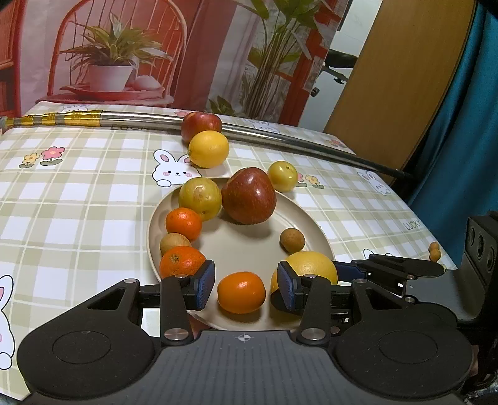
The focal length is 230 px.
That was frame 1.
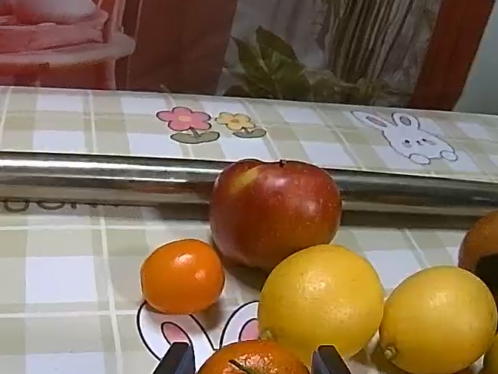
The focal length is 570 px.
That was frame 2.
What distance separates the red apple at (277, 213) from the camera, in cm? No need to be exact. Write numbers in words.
twenty-seven centimetres

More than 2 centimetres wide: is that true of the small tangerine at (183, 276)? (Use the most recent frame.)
yes

